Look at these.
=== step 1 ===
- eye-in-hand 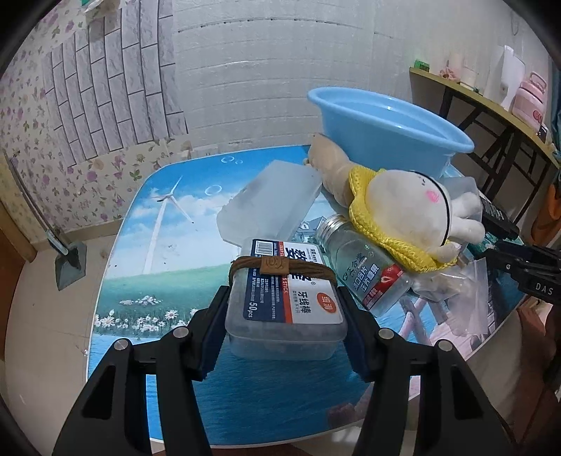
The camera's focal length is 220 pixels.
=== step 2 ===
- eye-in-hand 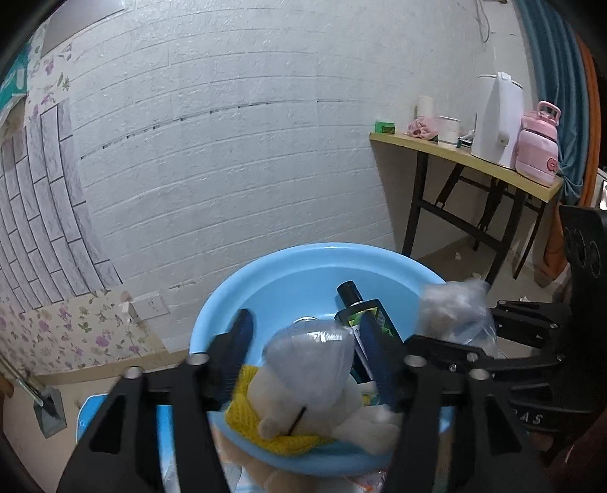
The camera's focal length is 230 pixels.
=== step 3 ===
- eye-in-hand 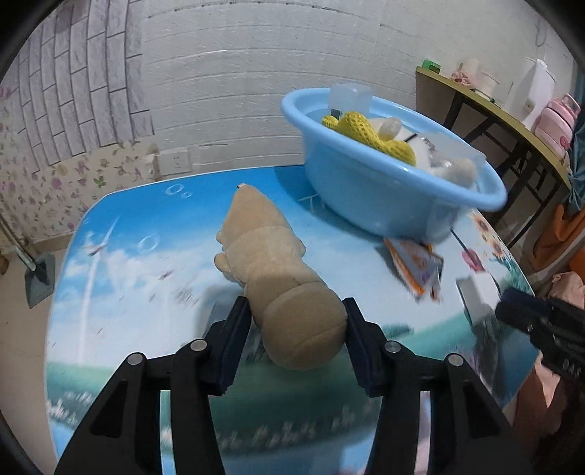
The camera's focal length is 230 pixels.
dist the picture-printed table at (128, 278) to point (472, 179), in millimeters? 269
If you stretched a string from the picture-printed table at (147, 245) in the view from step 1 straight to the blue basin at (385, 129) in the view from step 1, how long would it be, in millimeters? 260
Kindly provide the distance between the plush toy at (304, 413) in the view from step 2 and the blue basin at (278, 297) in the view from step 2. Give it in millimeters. 173
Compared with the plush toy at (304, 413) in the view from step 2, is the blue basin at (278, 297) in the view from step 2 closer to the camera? no
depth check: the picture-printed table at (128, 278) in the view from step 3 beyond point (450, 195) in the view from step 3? yes
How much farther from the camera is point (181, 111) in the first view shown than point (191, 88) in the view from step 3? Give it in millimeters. 130
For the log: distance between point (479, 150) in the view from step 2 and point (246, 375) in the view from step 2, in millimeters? 595
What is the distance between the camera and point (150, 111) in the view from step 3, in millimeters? 484
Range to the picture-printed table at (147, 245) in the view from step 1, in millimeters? 188
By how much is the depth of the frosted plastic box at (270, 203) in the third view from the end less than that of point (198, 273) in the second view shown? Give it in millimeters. 483
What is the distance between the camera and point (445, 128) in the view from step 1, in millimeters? 250
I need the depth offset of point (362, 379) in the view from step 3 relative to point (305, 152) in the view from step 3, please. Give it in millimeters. -122
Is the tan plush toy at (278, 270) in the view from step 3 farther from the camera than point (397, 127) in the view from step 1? no
